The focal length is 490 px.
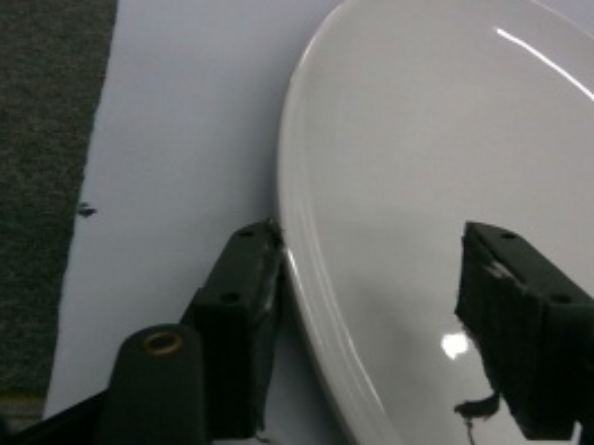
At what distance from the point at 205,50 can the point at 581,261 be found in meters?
0.141

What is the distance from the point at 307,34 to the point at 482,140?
68mm

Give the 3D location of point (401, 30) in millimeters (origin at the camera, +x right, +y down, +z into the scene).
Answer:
(34, -63, 157)

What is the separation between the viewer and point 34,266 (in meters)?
0.633

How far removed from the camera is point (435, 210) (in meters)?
0.138

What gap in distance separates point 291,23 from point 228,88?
3.8 centimetres

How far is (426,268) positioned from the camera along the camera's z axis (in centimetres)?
12.6

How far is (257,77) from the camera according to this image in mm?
144

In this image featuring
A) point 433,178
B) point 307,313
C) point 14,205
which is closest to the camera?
point 307,313

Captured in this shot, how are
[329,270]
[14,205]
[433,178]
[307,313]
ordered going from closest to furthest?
1. [307,313]
2. [329,270]
3. [433,178]
4. [14,205]

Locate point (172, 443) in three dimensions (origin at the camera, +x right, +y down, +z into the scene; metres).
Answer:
(-0.012, 0.022, 0.048)

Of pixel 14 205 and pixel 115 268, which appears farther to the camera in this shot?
pixel 14 205

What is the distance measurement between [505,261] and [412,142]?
0.075m

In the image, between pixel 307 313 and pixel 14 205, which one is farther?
pixel 14 205

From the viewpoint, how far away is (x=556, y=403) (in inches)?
2.62

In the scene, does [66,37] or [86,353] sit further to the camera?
[66,37]

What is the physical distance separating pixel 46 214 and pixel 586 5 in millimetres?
642

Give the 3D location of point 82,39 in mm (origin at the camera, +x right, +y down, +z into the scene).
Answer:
(-329, -282, 778)

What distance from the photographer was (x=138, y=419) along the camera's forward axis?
0.052 m

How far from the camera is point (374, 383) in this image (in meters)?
0.104

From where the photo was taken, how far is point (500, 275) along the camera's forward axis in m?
0.077

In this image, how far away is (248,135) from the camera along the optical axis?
0.134m

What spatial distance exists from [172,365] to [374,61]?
117 millimetres
